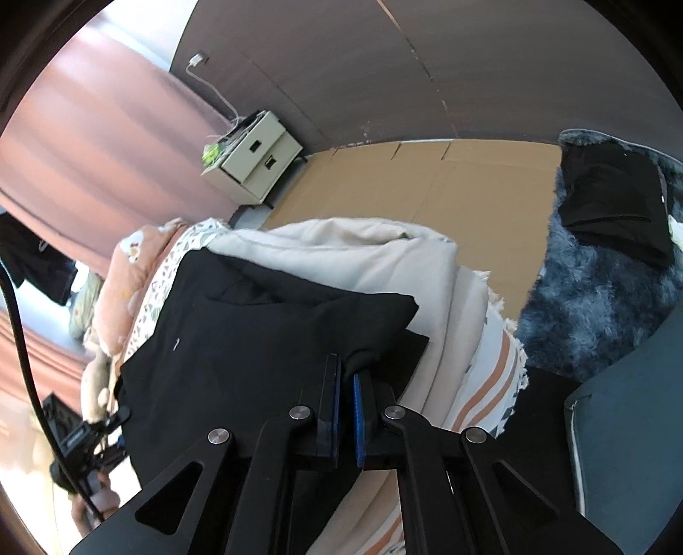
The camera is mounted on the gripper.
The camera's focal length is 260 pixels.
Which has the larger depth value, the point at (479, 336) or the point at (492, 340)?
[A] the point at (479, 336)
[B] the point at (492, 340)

[B] the point at (492, 340)

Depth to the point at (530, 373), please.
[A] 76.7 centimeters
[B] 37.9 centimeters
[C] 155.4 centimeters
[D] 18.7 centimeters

[B] 37.9 centimeters

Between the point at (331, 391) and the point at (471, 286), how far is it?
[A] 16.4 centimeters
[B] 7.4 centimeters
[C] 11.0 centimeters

[C] 11.0 centimeters

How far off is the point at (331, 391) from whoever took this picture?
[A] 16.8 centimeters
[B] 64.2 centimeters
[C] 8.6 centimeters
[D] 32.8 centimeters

[C] 8.6 centimeters

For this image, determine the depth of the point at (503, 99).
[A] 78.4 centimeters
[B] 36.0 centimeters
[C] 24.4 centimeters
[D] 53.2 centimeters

[D] 53.2 centimeters

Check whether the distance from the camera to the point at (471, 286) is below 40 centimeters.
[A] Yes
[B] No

[A] Yes

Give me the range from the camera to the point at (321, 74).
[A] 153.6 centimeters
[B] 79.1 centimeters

[B] 79.1 centimeters

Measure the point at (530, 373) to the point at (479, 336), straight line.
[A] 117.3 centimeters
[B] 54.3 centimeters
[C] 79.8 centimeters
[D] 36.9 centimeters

[D] 36.9 centimeters

